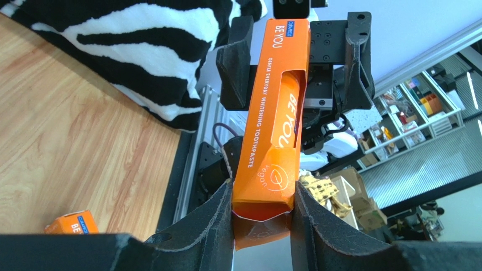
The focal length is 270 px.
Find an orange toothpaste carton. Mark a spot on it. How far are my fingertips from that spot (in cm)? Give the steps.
Where the fingertips would meet: at (263, 187), depth ~ 14.9 cm
Orange toothpaste carton: at (269, 161), depth ~ 13.6 cm
Forward = object depth - fingertip depth = 13.6 - 14.9 = -1.3 cm
Right of the fingertips ~ 0.3 cm
Down from the fingertips ~ -1.5 cm
Distance = sqrt(forward**2 + right**2 + down**2) = sqrt((-1.3)**2 + 0.3**2 + (-1.5)**2) = 2.0 cm
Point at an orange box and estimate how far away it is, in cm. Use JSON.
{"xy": [76, 222], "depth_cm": 29.2}
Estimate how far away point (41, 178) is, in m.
0.317
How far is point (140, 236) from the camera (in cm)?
38.5
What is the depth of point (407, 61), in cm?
71.1
